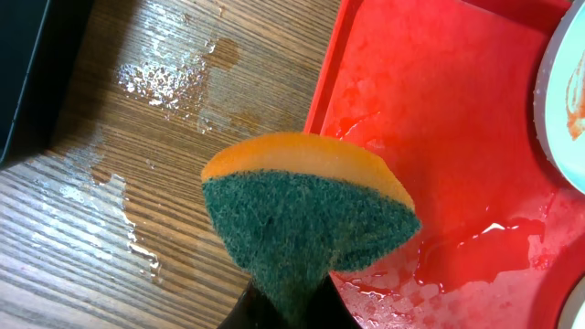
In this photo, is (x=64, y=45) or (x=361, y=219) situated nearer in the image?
(x=361, y=219)

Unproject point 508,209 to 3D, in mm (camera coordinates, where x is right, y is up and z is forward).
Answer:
(166, -34, 226)

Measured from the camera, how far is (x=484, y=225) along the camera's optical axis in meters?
0.227

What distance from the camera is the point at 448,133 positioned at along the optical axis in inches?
8.39

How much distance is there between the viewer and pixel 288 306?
0.064 metres

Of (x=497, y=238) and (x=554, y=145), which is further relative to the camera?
(x=497, y=238)

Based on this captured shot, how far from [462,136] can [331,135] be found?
0.317 feet

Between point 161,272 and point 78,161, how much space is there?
0.309ft

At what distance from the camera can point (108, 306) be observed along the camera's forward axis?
0.693ft

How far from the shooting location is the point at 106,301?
21.0 centimetres

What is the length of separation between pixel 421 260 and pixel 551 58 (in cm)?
16.6

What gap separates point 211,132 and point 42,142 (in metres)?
0.102

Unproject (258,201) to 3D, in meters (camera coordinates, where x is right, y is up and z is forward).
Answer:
(-0.009, -0.009, 0.074)

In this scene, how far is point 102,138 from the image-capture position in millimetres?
194

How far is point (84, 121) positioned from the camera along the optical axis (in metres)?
0.191

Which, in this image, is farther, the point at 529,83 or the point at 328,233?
the point at 529,83

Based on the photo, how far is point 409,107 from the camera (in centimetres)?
20.8

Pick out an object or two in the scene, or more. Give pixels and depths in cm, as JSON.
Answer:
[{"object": "sponge", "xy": [306, 215], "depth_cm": 7.3}]
